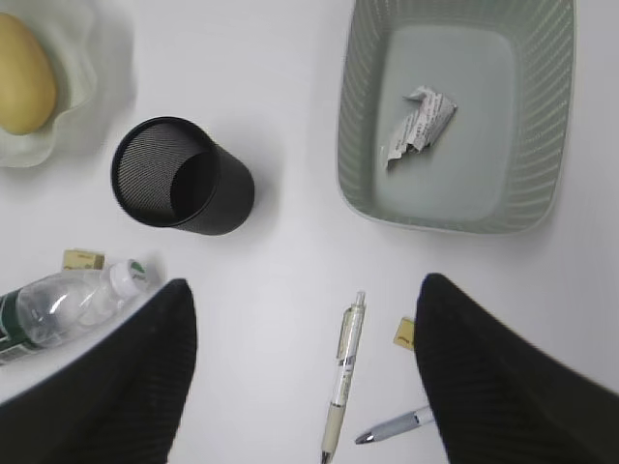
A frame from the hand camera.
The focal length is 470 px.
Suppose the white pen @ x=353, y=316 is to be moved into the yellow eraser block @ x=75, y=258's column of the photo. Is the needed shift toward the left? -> Yes.
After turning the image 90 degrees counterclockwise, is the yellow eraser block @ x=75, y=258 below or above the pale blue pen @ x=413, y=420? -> Below.
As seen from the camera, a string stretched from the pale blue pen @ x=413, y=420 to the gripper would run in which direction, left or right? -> Left.
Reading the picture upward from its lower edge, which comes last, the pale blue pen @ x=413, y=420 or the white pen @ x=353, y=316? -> The white pen.
